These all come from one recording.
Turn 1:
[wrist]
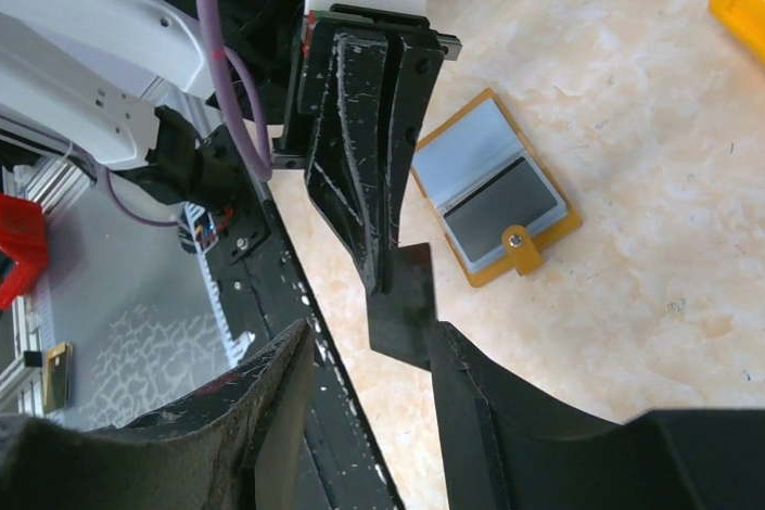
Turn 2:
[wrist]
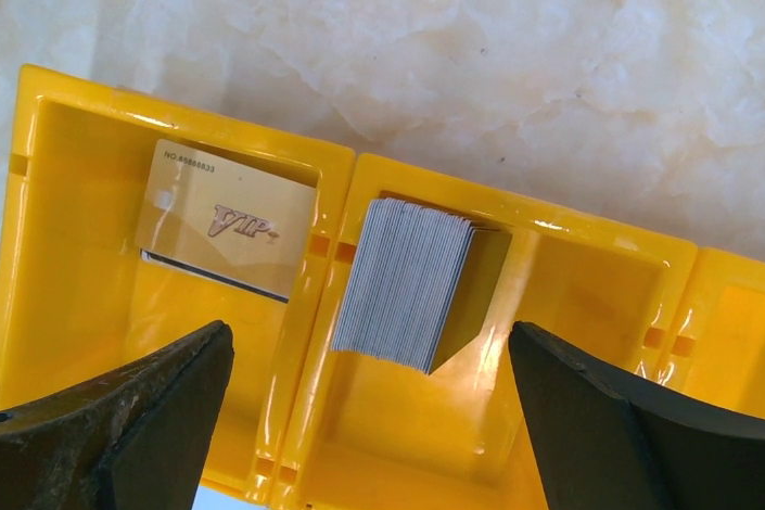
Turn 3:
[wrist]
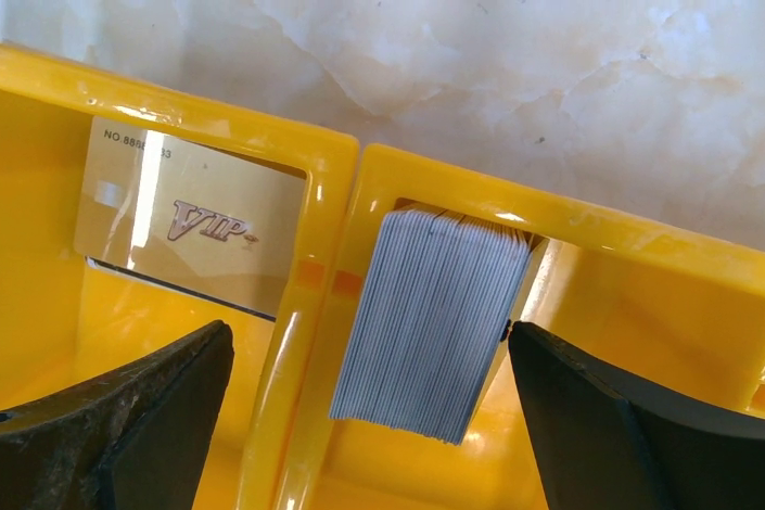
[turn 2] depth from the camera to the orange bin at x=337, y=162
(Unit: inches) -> 6.3
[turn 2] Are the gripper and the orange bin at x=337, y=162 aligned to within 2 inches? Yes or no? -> yes
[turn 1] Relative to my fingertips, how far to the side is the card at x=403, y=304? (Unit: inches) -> right: 0.5
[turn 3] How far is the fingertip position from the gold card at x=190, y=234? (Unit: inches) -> 3.1
